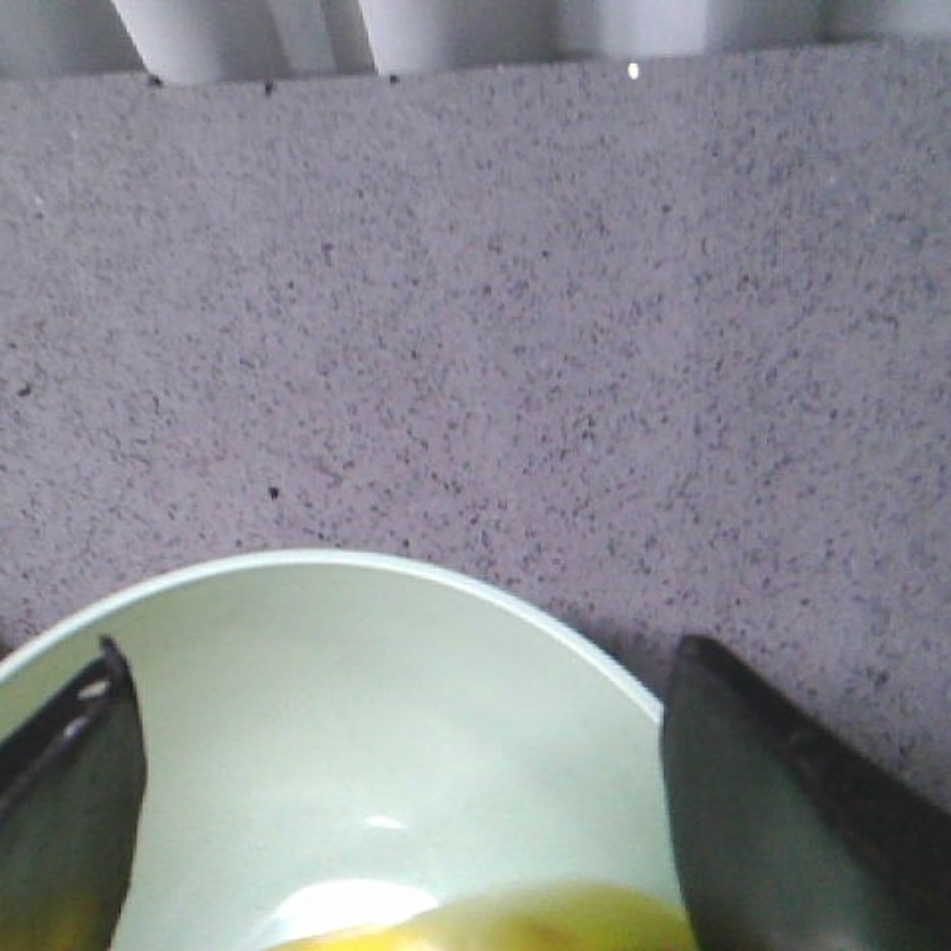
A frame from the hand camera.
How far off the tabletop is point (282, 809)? about 2.4 centimetres
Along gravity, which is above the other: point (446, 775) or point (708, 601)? point (446, 775)
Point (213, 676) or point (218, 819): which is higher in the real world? point (213, 676)
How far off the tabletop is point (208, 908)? about 1.6 centimetres
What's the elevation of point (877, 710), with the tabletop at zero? about 0.0 centimetres
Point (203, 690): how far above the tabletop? about 6.3 centimetres
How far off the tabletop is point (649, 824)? about 6.8 centimetres
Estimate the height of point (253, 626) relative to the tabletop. about 7.9 centimetres
